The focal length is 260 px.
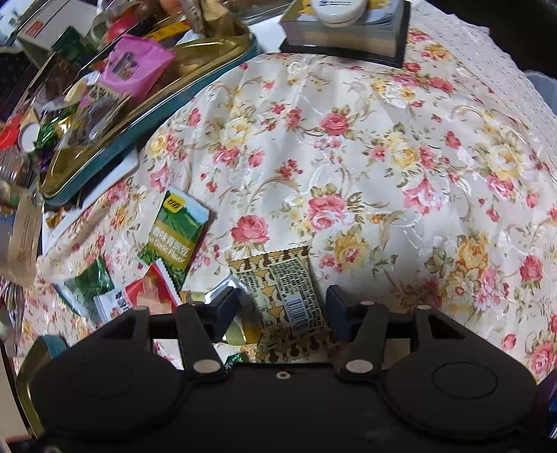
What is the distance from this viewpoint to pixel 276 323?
0.15m

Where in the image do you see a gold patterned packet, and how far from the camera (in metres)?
(282, 278), 0.148 metres

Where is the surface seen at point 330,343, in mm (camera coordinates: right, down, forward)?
(28, 72, 152)

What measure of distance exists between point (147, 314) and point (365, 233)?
0.443 ft

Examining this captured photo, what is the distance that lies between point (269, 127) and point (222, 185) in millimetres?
59

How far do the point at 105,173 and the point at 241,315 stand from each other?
21.6cm

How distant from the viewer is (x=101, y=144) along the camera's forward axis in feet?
0.64

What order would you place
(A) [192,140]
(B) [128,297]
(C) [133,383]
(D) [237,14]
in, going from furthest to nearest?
(D) [237,14], (A) [192,140], (B) [128,297], (C) [133,383]

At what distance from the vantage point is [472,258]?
0.464 feet

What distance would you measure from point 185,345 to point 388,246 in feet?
0.44

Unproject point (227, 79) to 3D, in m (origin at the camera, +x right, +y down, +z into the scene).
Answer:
(-0.051, -0.133, 0.200)

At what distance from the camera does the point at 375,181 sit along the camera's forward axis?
0.17 metres

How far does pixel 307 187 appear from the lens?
18.5 centimetres

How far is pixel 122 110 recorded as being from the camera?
0.19 meters

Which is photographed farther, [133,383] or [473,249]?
[473,249]

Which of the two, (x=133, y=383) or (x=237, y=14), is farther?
(x=237, y=14)

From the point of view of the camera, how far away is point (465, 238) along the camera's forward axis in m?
0.14

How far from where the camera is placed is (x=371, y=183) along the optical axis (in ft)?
0.56
